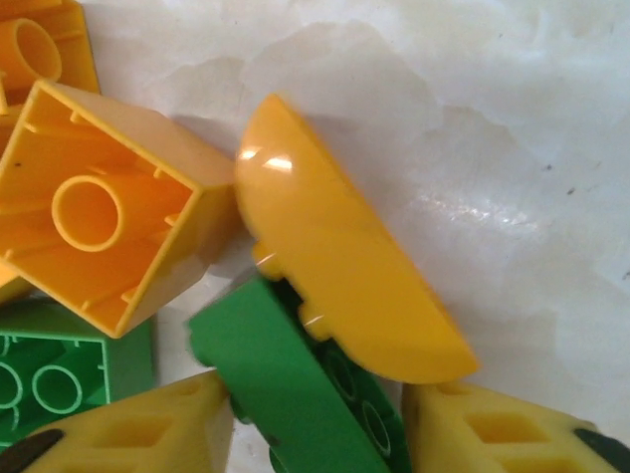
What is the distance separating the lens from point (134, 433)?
0.071m

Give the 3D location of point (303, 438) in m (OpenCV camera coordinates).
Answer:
(-0.002, 0.041, 0.078)

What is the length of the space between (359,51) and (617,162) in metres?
0.068

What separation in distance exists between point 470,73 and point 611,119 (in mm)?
35

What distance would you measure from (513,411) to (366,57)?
0.272 feet

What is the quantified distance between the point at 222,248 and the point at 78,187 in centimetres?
4.1

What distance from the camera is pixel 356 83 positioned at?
0.318 ft

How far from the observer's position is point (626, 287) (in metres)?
0.098

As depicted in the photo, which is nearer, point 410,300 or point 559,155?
point 410,300

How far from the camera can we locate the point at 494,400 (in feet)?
0.239

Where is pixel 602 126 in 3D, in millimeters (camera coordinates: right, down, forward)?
(69, -26, 92)

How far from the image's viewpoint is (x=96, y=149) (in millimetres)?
77

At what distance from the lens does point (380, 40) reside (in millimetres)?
95

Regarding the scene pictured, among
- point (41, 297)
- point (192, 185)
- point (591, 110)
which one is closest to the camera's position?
point (192, 185)

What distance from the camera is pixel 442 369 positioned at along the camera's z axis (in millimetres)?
72

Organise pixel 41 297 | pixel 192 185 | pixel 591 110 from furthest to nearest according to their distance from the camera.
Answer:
pixel 41 297 → pixel 591 110 → pixel 192 185

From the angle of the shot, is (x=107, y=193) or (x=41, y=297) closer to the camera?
(x=107, y=193)

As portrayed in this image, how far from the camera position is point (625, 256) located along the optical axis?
3.81 inches

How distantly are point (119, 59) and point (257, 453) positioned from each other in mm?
118

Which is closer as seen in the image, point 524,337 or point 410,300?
point 410,300

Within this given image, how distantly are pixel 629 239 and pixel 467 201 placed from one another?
0.134 feet

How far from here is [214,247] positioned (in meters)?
0.095

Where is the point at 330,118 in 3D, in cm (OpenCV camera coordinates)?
(0.4, -3.0, 9.9)
